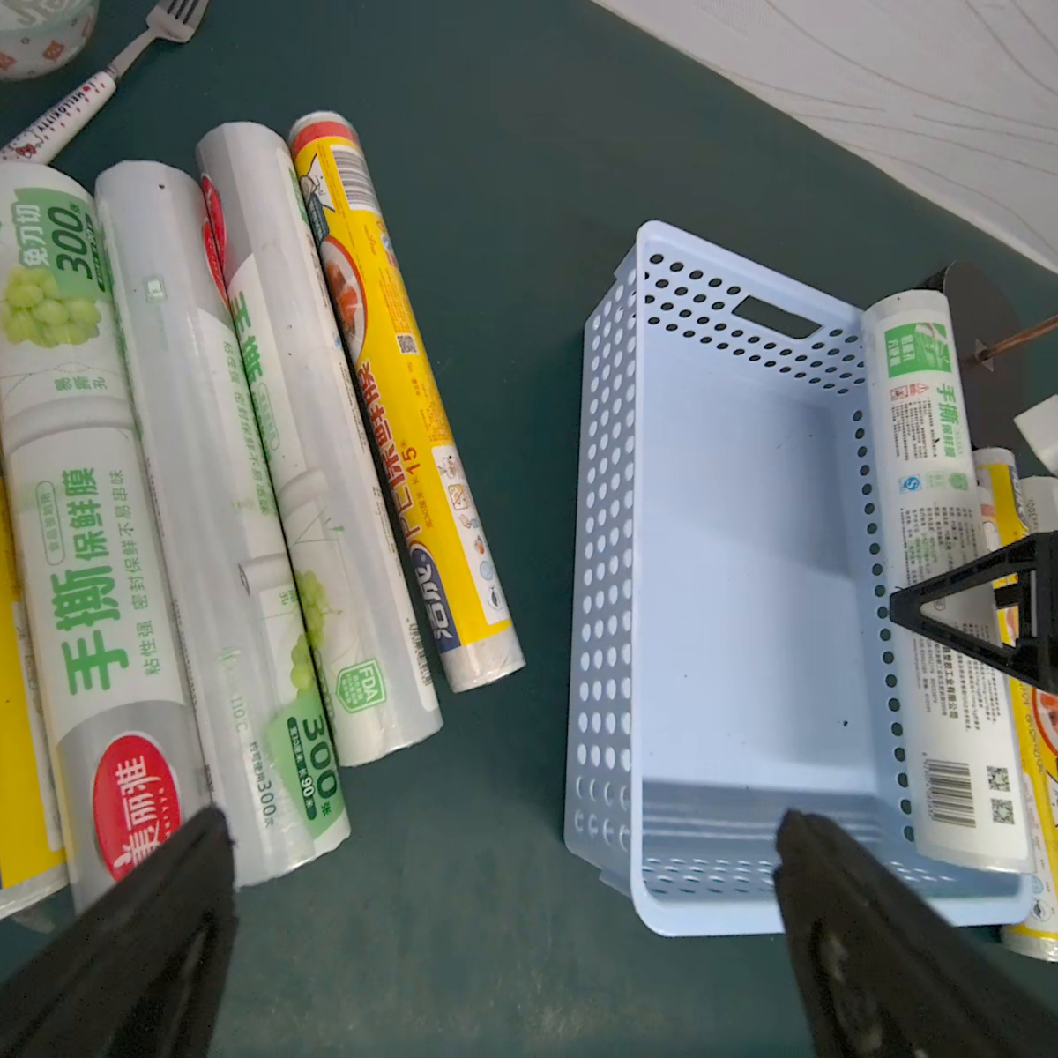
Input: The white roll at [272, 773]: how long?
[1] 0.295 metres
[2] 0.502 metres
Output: [1]
